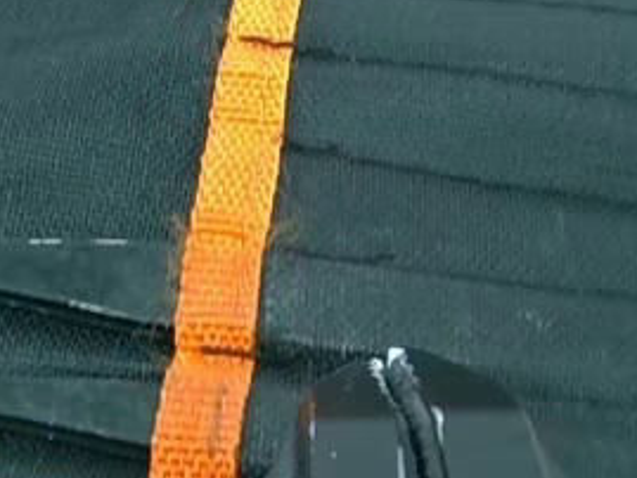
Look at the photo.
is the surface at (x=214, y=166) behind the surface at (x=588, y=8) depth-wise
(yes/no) no
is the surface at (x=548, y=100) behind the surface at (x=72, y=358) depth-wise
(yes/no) yes
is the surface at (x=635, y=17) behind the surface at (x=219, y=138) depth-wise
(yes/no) yes
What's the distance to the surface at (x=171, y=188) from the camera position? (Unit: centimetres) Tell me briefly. Depth: 12.1 centimeters.
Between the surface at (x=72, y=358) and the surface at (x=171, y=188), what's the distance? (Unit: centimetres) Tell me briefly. Looks like 2.7 centimeters.
